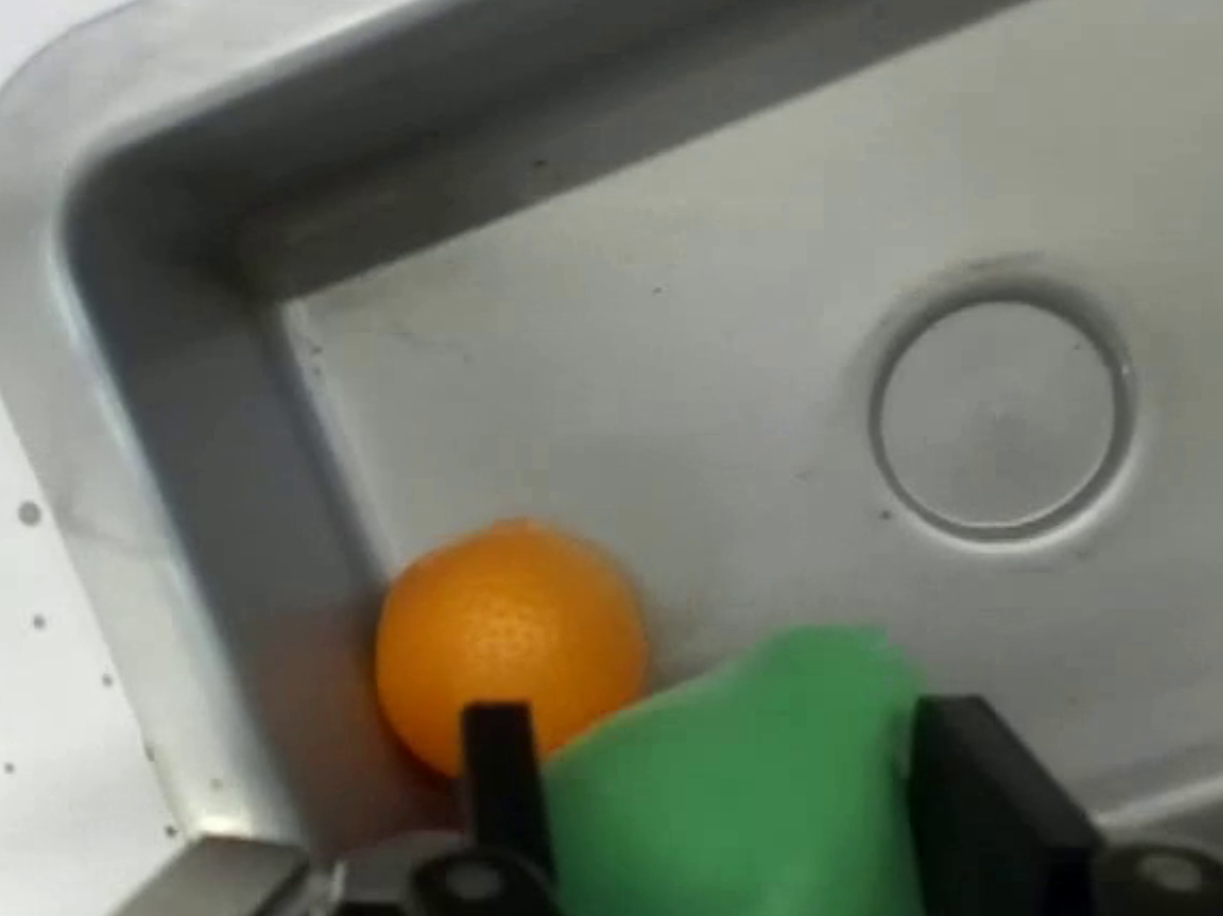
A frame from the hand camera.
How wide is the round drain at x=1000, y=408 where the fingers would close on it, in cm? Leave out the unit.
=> 3.7
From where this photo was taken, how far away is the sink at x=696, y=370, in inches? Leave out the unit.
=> 9.4
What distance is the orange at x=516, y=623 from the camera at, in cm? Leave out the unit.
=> 21.6
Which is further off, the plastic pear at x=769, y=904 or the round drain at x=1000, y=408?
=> round drain
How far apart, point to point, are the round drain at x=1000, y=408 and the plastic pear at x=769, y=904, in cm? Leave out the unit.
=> 12.2
